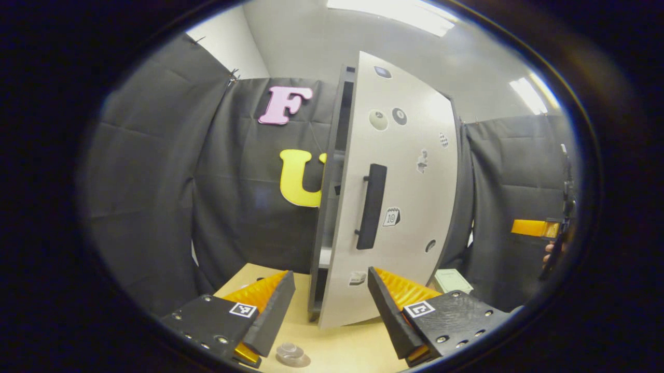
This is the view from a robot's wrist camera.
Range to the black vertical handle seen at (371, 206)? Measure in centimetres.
32.0 centimetres
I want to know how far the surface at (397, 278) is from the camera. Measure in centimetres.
11.4 centimetres
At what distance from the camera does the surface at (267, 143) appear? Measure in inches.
32.4 inches
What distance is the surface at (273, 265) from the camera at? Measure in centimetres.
81.4 centimetres
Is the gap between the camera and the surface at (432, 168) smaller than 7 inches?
nope
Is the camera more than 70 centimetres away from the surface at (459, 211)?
yep
